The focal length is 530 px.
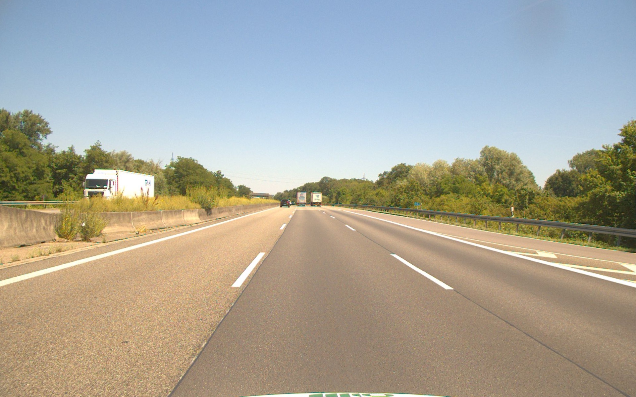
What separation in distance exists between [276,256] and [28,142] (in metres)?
69.6

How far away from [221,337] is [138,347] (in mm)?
863

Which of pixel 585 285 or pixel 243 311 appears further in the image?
pixel 585 285

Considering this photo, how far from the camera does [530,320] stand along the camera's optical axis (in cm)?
690

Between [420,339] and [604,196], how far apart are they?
27396mm

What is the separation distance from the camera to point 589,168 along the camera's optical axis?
103ft

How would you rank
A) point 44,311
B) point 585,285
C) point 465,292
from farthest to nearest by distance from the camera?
point 585,285 → point 465,292 → point 44,311

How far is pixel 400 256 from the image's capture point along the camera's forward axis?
14949 mm

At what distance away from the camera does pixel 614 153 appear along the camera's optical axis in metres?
31.9

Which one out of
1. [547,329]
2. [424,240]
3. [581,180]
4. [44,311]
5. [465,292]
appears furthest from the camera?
[581,180]

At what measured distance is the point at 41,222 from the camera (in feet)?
53.8

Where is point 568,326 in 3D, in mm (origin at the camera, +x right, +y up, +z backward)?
(3015, -1541, -6574)

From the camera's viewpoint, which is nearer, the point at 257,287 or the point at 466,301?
the point at 466,301

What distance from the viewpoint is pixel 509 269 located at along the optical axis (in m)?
12.3

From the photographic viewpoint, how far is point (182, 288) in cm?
900

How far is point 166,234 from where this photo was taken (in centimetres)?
2241

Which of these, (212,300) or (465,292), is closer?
(212,300)

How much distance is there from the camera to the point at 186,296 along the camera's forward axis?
820 centimetres

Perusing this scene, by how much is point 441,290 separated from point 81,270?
7.22m

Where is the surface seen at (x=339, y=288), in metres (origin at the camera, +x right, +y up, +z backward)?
(0.28, -1.52, -9.12)

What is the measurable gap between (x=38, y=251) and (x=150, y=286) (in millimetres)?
6947

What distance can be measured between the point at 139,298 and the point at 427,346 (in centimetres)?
460

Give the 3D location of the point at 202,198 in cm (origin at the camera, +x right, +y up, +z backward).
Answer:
(-817, -16, -3613)
